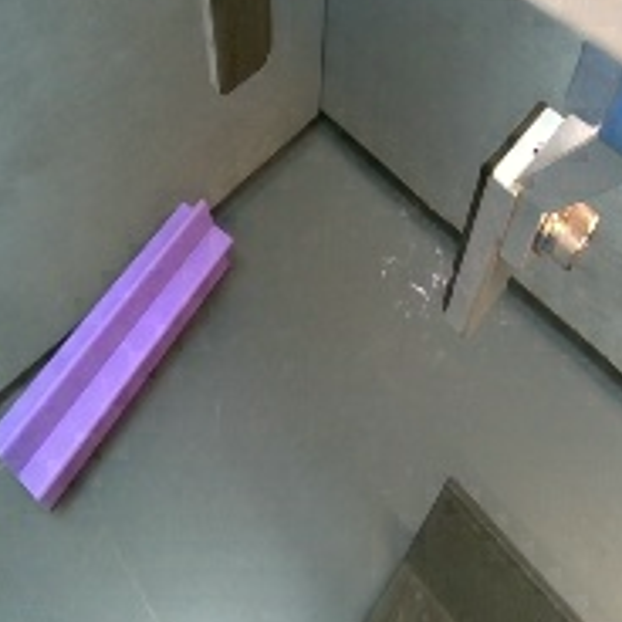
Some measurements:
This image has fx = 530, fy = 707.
farther from lens, the point at (376, 92) or the point at (147, 11):
point at (376, 92)
3D dist the point at (65, 150) to the point at (147, 11) (inches):
3.3
the point at (224, 211) depth (inches):
14.6
d(the point at (566, 295), the point at (299, 474)) (inches):
7.0
depth at the point at (299, 474) (inches):
11.5
the point at (376, 92) to the point at (224, 211) dist (inches):
5.0
camera range to the point at (583, 363) (inches):
12.6
